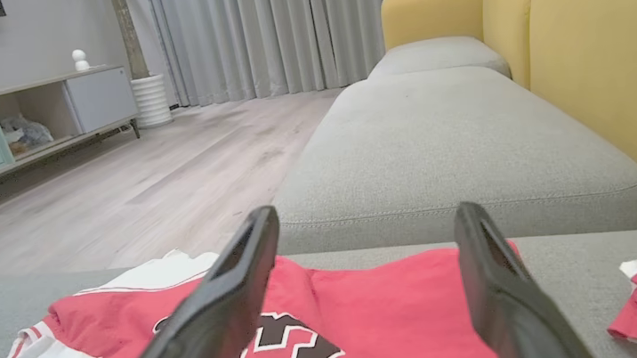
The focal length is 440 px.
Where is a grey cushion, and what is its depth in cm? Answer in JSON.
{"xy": [433, 140], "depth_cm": 71.8}
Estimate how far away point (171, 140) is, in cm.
274.8
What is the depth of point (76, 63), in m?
2.701
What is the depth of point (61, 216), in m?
1.726
